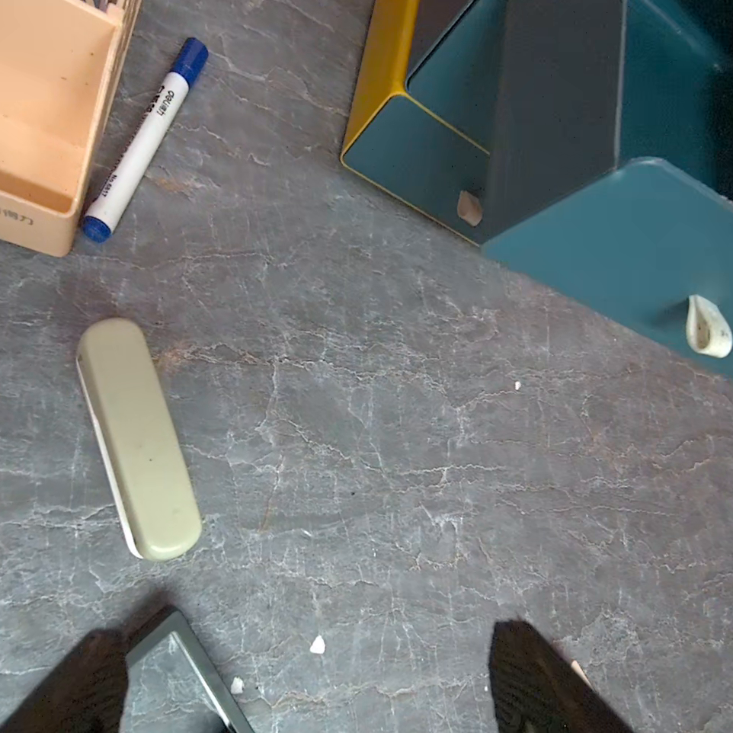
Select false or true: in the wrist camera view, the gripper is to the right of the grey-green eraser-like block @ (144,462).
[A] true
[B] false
A
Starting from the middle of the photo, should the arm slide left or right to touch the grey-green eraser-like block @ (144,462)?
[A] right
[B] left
B
